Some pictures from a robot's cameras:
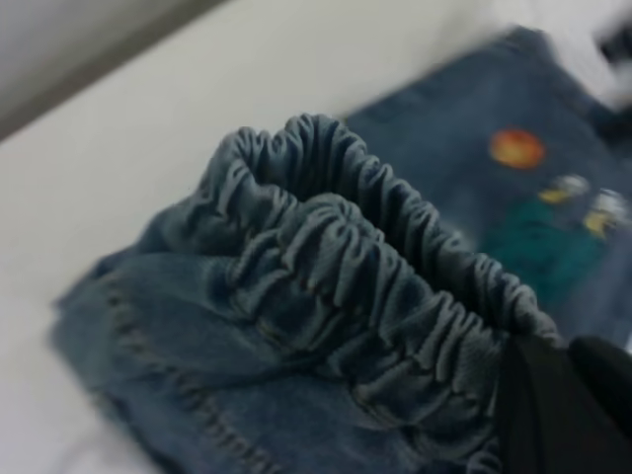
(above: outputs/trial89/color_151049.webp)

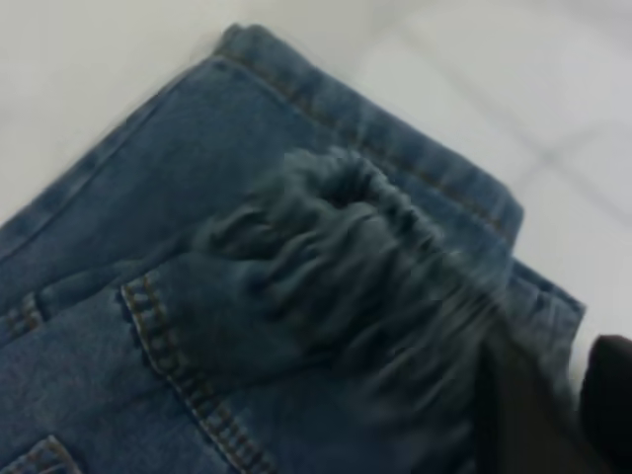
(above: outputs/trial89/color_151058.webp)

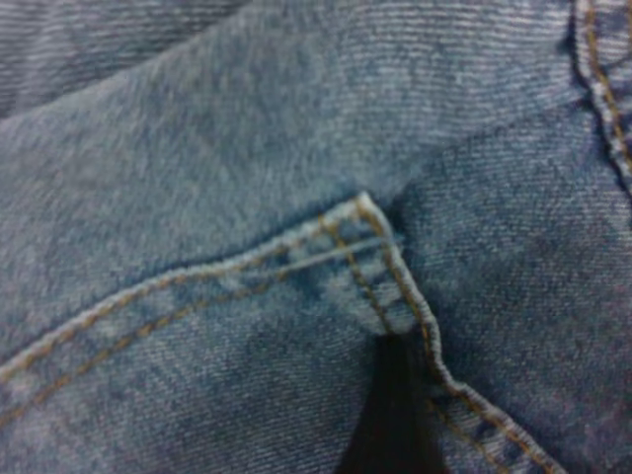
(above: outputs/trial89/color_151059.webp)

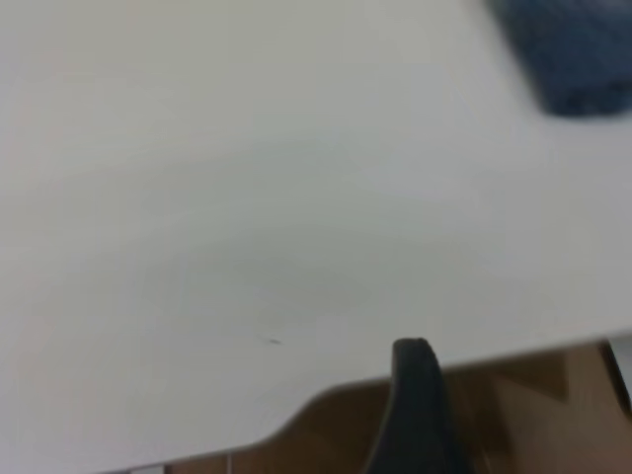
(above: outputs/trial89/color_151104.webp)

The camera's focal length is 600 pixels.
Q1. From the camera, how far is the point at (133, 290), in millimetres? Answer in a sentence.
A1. I'd say 397 mm.

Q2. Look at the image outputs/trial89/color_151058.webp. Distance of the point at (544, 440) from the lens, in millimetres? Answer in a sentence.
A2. The point at (544, 440) sits about 87 mm away.

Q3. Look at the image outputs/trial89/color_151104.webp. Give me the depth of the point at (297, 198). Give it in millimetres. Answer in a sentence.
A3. It's roughly 430 mm from the lens.

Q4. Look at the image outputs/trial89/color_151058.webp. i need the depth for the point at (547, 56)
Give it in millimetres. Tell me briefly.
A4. Looks like 378 mm.

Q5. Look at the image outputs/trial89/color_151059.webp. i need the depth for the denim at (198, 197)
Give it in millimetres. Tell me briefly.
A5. Around 109 mm.

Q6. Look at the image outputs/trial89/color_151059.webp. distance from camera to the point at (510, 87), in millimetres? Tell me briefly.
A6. Roughly 112 mm from the viewpoint.

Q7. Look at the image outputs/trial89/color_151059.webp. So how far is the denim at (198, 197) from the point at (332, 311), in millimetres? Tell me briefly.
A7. Somewhere around 32 mm.

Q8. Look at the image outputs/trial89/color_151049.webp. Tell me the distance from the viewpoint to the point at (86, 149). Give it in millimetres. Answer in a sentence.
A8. I'd estimate 399 mm.

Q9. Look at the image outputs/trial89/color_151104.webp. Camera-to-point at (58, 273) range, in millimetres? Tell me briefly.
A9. Close to 402 mm.

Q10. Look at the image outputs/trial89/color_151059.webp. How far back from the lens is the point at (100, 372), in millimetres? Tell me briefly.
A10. About 113 mm.

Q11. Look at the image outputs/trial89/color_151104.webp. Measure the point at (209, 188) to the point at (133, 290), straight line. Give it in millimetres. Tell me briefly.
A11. Roughly 90 mm.

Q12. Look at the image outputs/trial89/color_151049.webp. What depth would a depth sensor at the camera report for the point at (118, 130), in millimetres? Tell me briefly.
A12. Close to 407 mm.

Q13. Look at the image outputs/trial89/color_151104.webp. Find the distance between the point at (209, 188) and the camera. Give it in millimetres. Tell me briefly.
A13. 434 mm from the camera.

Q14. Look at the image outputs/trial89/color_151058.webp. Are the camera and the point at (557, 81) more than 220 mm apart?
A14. Yes

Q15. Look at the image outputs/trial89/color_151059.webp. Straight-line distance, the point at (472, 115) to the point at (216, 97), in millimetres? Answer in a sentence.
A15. The distance is about 46 mm.

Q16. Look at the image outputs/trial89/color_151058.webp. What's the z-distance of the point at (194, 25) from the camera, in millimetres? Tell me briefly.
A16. About 362 mm from the camera.

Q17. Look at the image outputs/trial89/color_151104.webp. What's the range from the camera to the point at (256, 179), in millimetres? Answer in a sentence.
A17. I'd say 438 mm.

